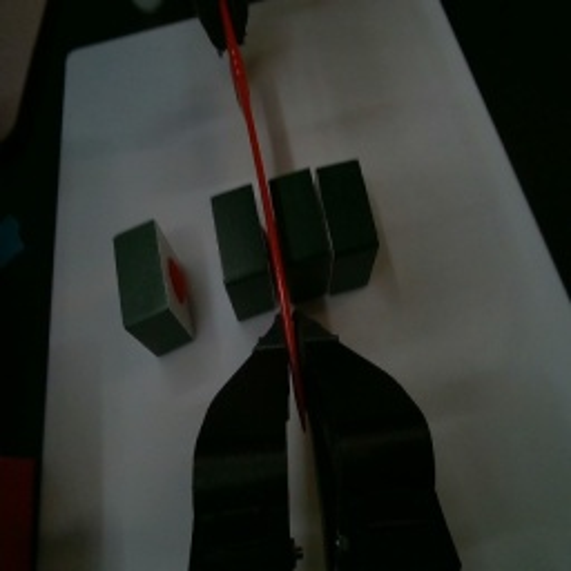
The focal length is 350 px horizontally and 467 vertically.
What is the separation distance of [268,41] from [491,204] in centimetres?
15.4

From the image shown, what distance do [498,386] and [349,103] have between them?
137mm

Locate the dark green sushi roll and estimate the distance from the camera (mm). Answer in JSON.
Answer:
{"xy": [295, 226], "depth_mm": 139}

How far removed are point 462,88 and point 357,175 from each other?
103 millimetres

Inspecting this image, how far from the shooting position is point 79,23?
9.79 inches

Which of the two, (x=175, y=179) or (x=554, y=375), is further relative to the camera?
(x=175, y=179)

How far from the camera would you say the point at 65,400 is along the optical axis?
6.47 inches

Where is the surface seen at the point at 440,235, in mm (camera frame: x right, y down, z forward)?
(76, -19, 171)

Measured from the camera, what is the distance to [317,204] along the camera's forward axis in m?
0.142

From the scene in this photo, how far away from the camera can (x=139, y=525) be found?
14.5 cm

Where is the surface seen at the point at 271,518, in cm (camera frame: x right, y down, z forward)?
(-0.3, 3.5, 7.0)

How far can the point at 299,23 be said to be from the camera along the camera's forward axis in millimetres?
225

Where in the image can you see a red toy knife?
[259, 159]

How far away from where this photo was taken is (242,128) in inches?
8.03

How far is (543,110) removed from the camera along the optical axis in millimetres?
187

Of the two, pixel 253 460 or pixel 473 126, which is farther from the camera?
pixel 473 126

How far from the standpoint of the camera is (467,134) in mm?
187

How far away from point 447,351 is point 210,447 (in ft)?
0.394

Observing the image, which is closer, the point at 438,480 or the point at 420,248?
the point at 438,480

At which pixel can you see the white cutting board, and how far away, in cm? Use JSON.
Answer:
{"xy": [444, 137], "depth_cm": 18.8}
